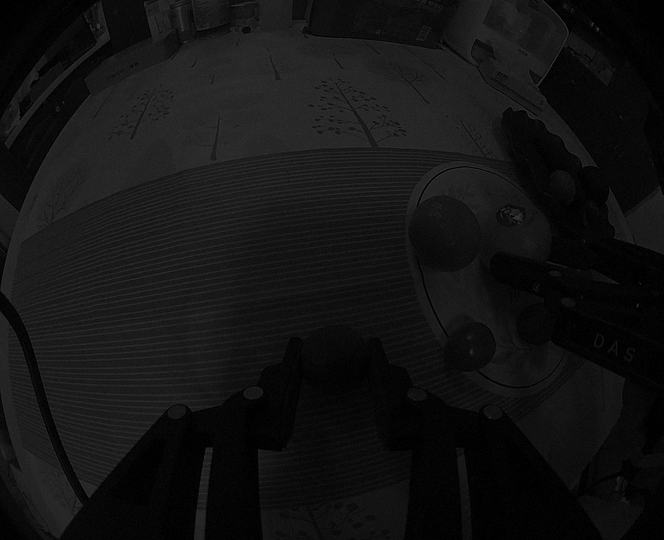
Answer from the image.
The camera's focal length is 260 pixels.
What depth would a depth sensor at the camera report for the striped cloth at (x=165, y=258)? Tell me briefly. The scene depth at the striped cloth at (x=165, y=258) is 134mm.
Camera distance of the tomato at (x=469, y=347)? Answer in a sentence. The distance between the lens and the tomato at (x=469, y=347) is 115mm.
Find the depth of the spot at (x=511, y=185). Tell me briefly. The spot at (x=511, y=185) sits 195mm from the camera.
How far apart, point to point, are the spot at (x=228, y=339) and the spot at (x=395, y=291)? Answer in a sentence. A straight line from the spot at (x=228, y=339) to the spot at (x=395, y=291) would be 96mm long.
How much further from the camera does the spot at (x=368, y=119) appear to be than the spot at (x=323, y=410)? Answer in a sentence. Measured from the camera, the spot at (x=368, y=119) sits behind the spot at (x=323, y=410) by 75mm.
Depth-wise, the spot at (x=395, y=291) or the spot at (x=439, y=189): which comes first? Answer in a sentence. In this photo, of the spot at (x=395, y=291) and the spot at (x=439, y=189), the one closer to the camera is the spot at (x=395, y=291).
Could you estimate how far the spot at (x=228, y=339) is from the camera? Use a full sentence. The distance between the camera and the spot at (x=228, y=339) comes out to 125mm.
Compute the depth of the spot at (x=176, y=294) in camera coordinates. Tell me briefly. The camera is separated from the spot at (x=176, y=294) by 128mm.
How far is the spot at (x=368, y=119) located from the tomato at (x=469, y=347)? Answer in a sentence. The segment joining the spot at (x=368, y=119) and the tomato at (x=469, y=347) has a length of 200mm.
